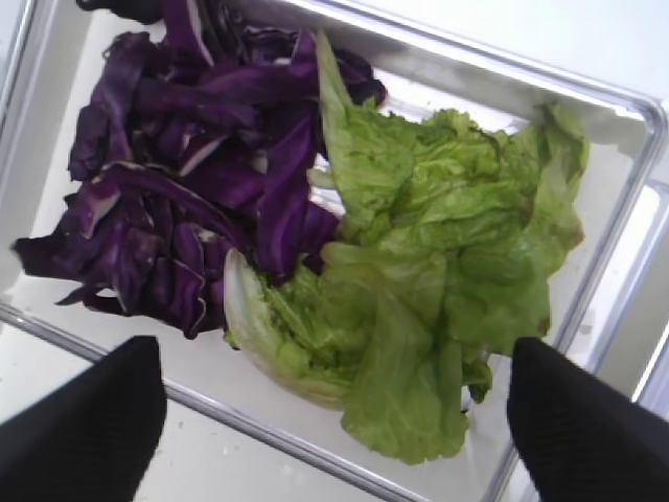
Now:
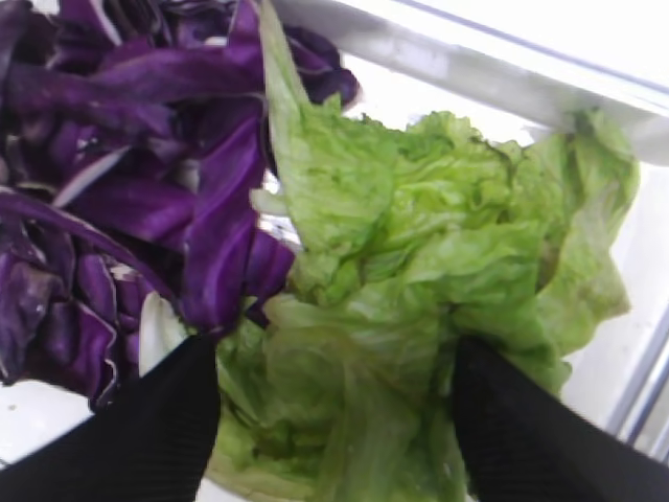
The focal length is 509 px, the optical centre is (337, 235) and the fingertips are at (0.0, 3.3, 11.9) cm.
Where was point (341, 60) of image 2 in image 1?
[373, 73]
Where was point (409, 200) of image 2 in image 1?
[424, 173]
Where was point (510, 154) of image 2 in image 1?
[499, 140]
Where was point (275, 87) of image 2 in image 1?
[327, 93]
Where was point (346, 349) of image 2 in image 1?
[379, 280]
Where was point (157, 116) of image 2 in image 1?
[245, 114]
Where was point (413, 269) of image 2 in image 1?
[426, 214]
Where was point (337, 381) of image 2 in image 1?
[372, 303]
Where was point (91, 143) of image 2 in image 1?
[200, 134]
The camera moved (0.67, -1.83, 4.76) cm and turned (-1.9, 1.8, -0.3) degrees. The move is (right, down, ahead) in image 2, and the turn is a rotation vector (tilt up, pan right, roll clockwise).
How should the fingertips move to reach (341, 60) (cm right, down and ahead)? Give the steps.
Match in image 1: (373, 73)
Lens distortion: small
Without the rotation = (373, 73) rotated by (1.9, -1.8, 0.3) degrees = (358, 55)
Parallax in x = 358 - 341 = 17 px
Pixels from centre = 358 - 337 = 21 px
Depth = (focal length * move right - pixels from centre * move ahead) / parallax = (509 * 0.67 - 21 * 4.76) / 17 = (341.03 - 99.96) / 17 = 241.07 / 17 = 14.2 cm
Right of the camera = (x - centre x) * depth / focal length = (341 - 337) * 14.2 / 509 = 0.1 cm
Down from the camera = (y - centre y) * depth / focal length = (60 - 235) * 14.2 / 509 = -4.9 cm
From the fingertips = (right, down, depth) - fingertips = (0.1, -4.9, 14.2) - (0.0, 3.3, 11.9) = (0.1, -8.2, 2.3) cm
Between the fingers? no
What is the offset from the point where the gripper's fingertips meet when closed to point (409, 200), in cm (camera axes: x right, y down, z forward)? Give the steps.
Match in image 1: (424, 173)
Lens distortion: small
Without the rotation = (424, 173) rotated by (1.9, -1.8, 0.3) degrees = (408, 157)
Parallax in y = 157 - 200 = -43 px
Pixels from centre = 157 - 235 = -78 px
Depth = (focal length * move down - pixels from centre * move ahead) / parallax = (509 * (-1.83) - (-78) * 4.76) / (-43) = (-931.47 - (-371.28)) / (-43) = -560.19 / (-43) = 13.0 cm
Right of the camera = (x - centre x) * depth / focal length = (409 - 337) * 13.0 / 509 = 1.8 cm
Down from the camera = (y - centre y) * depth / focal length = (200 - 235) * 13.0 / 509 = -0.9 cm
From the fingertips = (right, down, depth) - fingertips = (1.8, -0.9, 13.0) - (0.0, 3.3, 11.9) = (1.8, -4.2, 1.1) cm
Between the fingers? no
